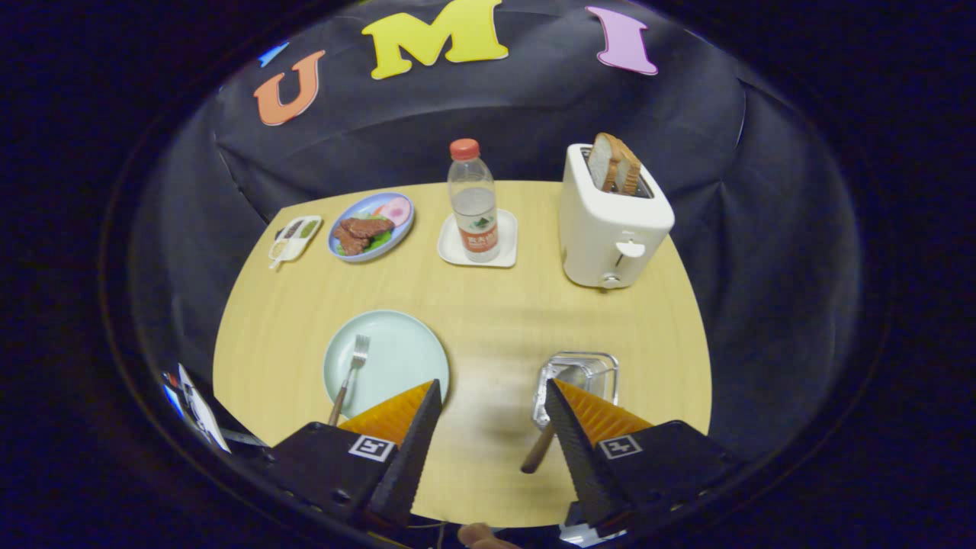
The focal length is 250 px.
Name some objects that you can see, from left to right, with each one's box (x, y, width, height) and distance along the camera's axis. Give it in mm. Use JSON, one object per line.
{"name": "light blue plate", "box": [323, 310, 126, 108], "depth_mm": 325}
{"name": "silver fork", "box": [328, 335, 42, 91], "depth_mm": 334}
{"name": "blue oval plate", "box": [329, 191, 86, 71], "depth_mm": 519}
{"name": "cooked meat", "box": [333, 223, 36, 33], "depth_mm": 431}
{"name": "bread slice", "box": [338, 380, 95, 67], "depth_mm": 87}
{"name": "cooked meat", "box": [340, 218, 54, 21], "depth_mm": 448}
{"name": "white square plate", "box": [438, 209, 80, 59], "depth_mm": 445}
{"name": "plastic water bottle", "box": [448, 139, 51, 123], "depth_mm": 277}
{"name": "clear glass container", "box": [533, 352, 86, 77], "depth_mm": 293}
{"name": "bread slice", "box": [554, 378, 99, 68], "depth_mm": 87}
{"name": "white toaster", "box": [558, 144, 116, 145], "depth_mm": 270}

